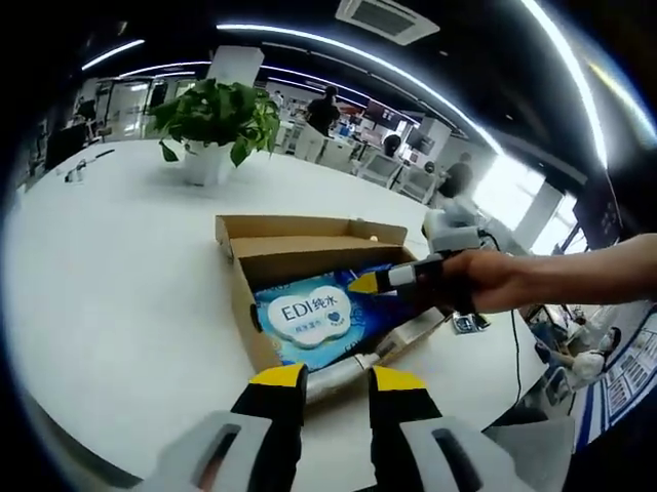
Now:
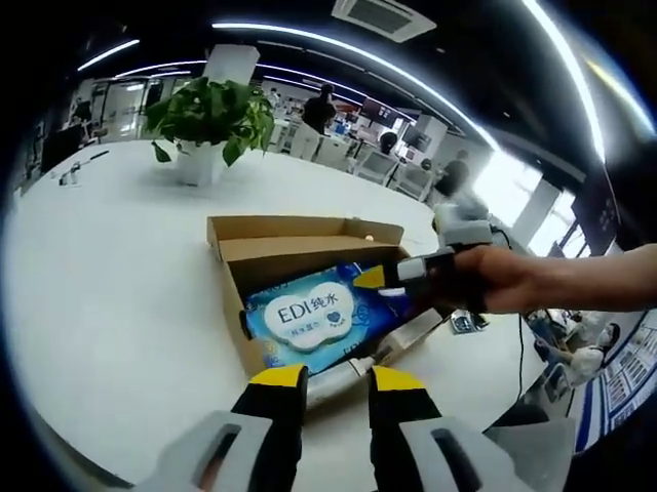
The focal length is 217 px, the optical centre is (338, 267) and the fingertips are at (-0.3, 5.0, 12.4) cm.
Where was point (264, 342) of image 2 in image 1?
[269, 338]
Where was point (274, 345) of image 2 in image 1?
[278, 342]
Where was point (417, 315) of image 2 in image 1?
[417, 314]
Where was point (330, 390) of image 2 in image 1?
[334, 382]
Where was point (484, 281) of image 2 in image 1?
[472, 282]
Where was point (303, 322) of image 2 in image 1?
[305, 320]
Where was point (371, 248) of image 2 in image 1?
[375, 248]
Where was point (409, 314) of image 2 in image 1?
[407, 314]
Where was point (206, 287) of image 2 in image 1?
[214, 285]
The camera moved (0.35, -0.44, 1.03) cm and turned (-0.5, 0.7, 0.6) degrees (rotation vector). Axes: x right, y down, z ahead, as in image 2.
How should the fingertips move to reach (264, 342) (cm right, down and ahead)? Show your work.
Same point in image 1: (269, 338)
Lens distortion: small
With the camera's turn undone = (269, 338) rotated by (0.5, -0.7, -0.6) degrees = (267, 337)
Shift in y = 337 - 342 = -5 px, too small to triangulate
Depth by eye ≈ 20.4 cm
Right of the camera ≈ -7.6 cm
Down from the camera ≈ 7.7 cm
Offset = (right, down, depth) - fingertips = (-7.6, 7.7, 20.4) - (-0.3, 5.0, 12.4) = (-7.3, 2.7, 8.0) cm
Between the fingers? no
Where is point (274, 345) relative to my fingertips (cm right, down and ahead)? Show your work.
Same point in image 1: (278, 342)
Lens distortion: small
With the camera's turn undone = (278, 342) rotated by (0.5, -0.7, -0.6) degrees = (276, 341)
Shift in y = 341 - 345 = -4 px, too small to triangulate
Depth by eye ≈ 20.7 cm
Right of the camera ≈ -6.6 cm
Down from the camera ≈ 8.1 cm
Offset = (right, down, depth) - fingertips = (-6.6, 8.1, 20.7) - (-0.3, 5.0, 12.4) = (-6.3, 3.1, 8.3) cm
Between the fingers? no
